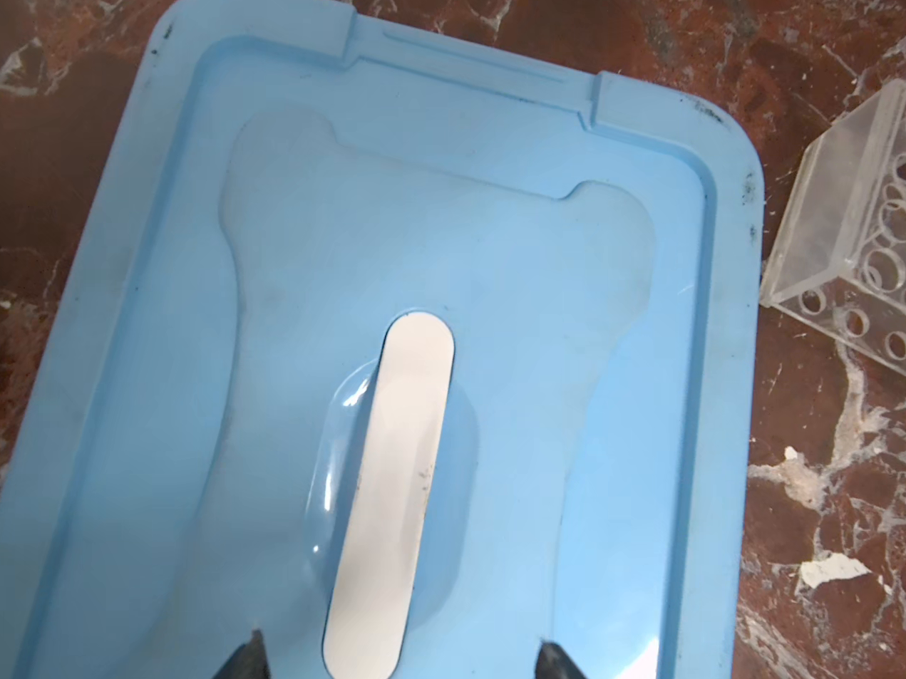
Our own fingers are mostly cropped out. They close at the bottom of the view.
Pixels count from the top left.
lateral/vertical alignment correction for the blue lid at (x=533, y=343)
Right by 51 mm and up by 26 mm.
